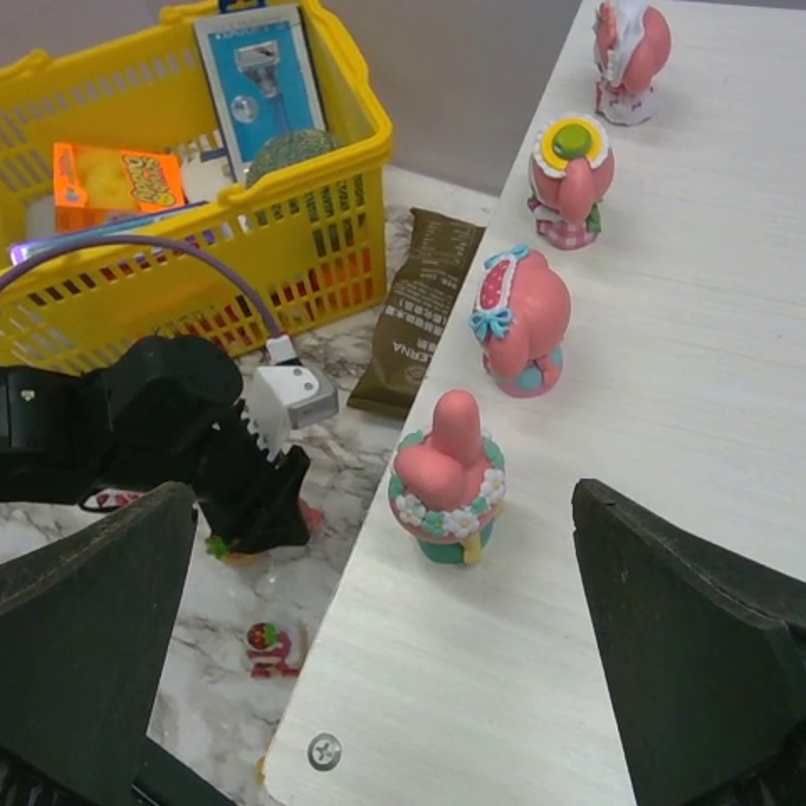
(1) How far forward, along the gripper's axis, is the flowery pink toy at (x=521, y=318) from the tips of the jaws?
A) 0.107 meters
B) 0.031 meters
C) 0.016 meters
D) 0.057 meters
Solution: A) 0.107 meters
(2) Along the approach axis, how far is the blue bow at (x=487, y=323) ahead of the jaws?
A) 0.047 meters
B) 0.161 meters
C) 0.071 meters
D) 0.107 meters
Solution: D) 0.107 meters
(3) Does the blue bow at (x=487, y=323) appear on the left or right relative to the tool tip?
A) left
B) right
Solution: B) right
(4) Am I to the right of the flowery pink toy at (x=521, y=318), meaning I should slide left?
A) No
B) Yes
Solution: A) No
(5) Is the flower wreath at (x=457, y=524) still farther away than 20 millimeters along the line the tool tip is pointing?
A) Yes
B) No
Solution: A) Yes
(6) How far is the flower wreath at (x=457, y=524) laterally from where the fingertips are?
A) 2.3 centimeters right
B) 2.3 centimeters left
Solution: A) 2.3 centimeters right
